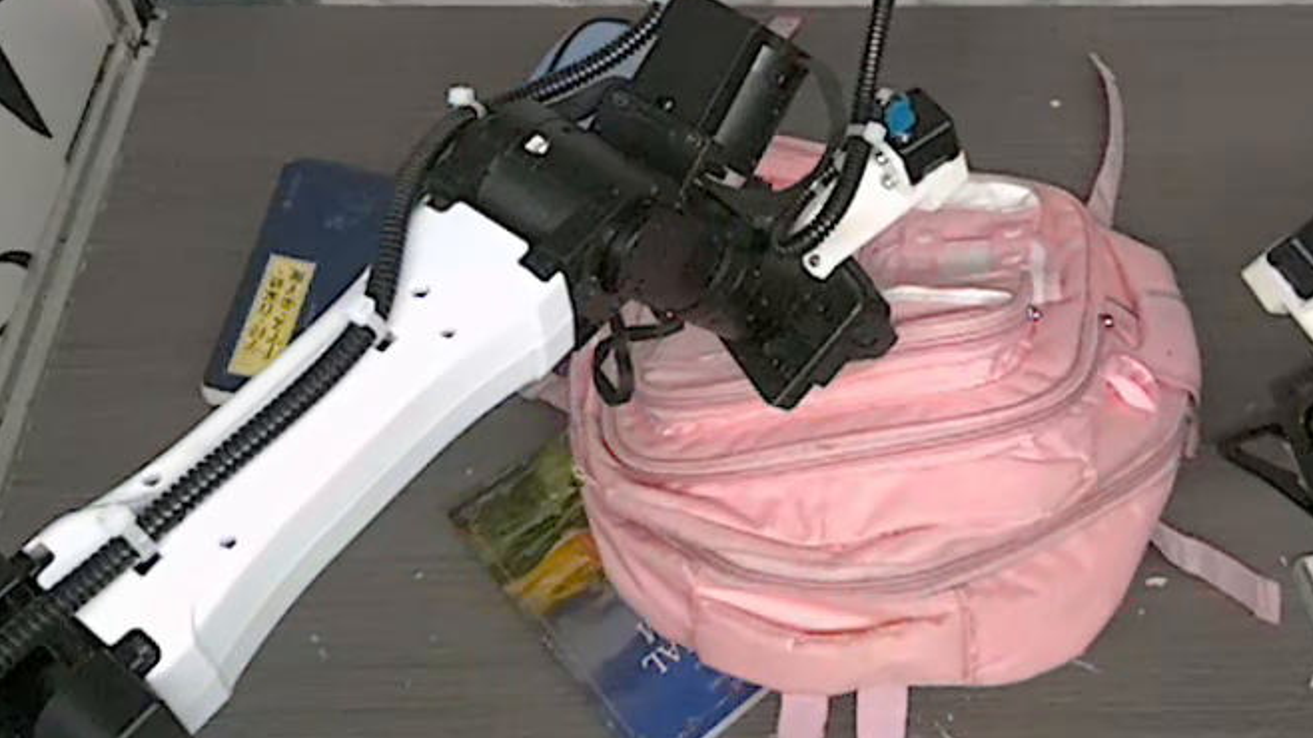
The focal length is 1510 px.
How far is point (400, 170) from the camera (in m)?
0.545
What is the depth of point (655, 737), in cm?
84.7
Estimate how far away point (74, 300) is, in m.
1.089
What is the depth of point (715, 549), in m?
0.745
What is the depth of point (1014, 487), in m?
0.753
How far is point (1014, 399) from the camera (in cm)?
76.5
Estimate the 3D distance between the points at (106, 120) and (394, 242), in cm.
83.2
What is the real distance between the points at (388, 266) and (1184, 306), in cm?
61.0
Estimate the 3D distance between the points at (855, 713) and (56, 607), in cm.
43.3
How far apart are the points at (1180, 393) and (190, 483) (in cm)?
61.1
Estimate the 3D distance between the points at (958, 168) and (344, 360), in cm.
31.3
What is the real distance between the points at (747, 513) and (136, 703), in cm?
38.2
